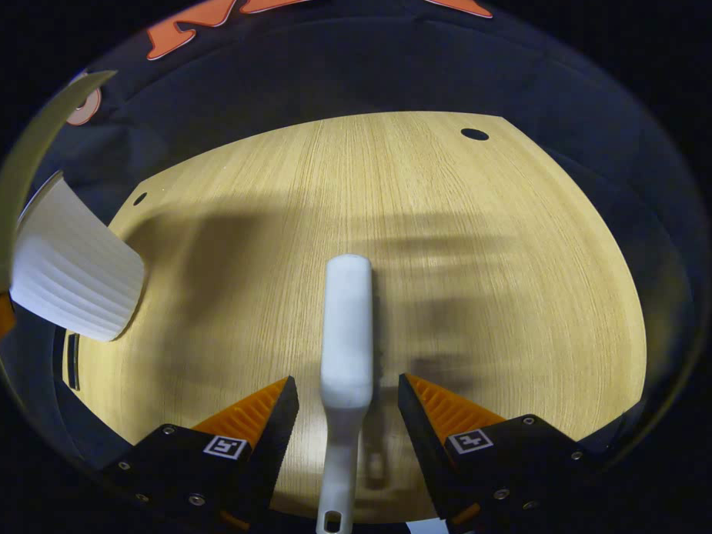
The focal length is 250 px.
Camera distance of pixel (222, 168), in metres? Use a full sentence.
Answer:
Looking through the camera, pixel (222, 168) is about 0.358 m away.
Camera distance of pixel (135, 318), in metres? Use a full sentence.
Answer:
Looking through the camera, pixel (135, 318) is about 0.208 m away.
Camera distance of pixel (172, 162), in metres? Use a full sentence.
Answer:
Looking through the camera, pixel (172, 162) is about 0.430 m away.
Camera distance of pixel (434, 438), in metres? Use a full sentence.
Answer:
Looking through the camera, pixel (434, 438) is about 0.072 m away.
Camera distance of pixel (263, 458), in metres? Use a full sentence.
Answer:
Looking through the camera, pixel (263, 458) is about 0.065 m away.
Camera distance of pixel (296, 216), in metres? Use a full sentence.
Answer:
Looking through the camera, pixel (296, 216) is about 0.253 m away.
